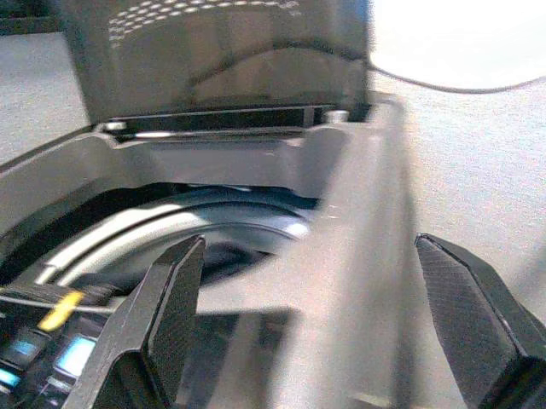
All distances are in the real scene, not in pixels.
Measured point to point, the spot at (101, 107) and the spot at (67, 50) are 8.5 cm apart.
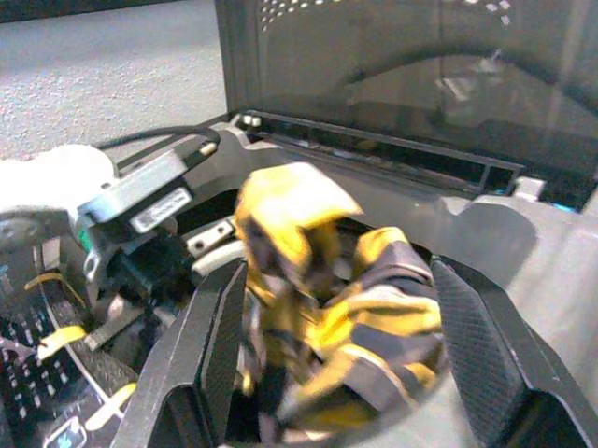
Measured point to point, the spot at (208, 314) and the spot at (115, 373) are 14.7 cm apart.
